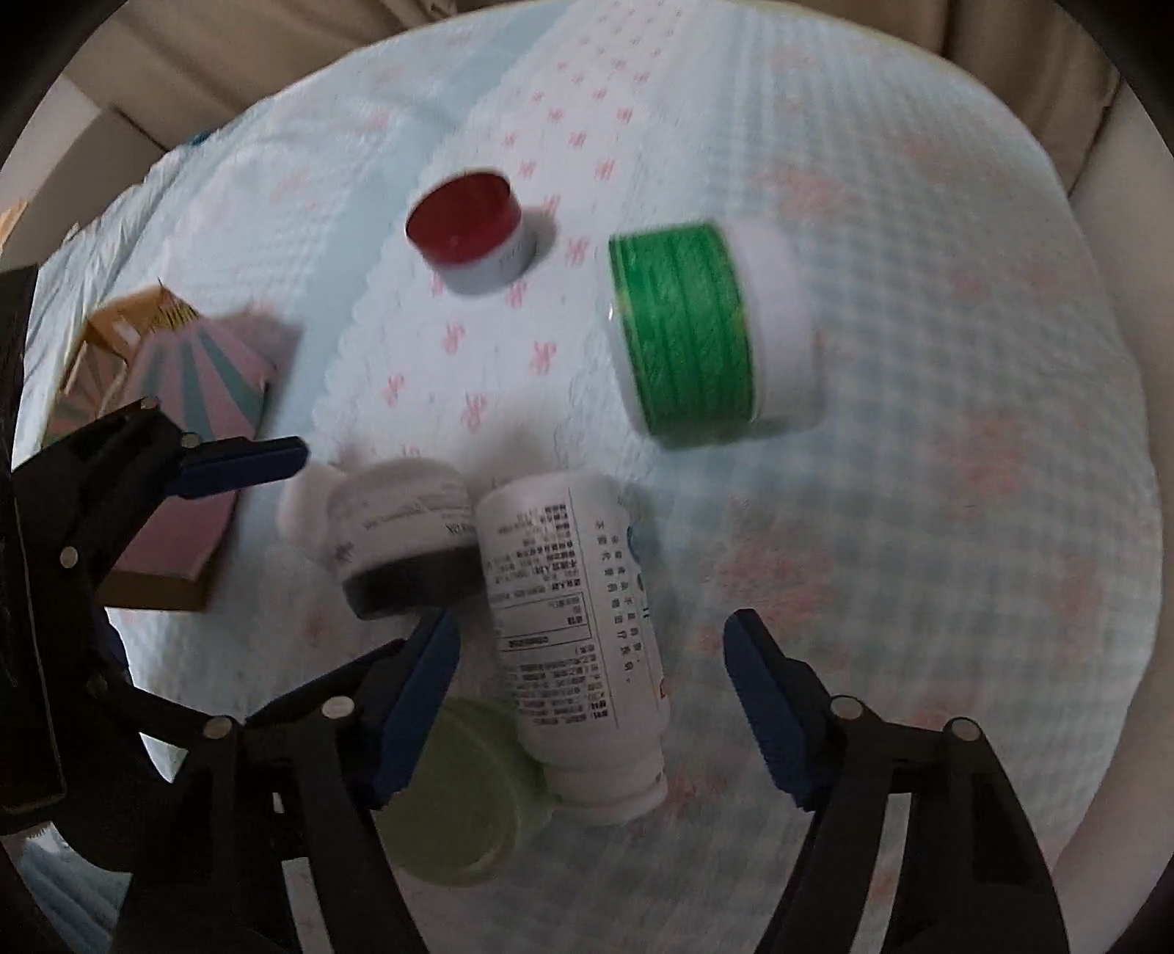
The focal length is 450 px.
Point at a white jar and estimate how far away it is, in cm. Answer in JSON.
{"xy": [572, 627], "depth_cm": 11.1}
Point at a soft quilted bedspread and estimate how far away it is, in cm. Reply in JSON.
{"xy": [955, 544], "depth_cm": 12.1}
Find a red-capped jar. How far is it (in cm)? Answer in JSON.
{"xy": [470, 230], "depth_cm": 15.6}
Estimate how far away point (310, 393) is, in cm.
19.6
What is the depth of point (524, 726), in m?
0.113
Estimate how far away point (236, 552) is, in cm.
18.7
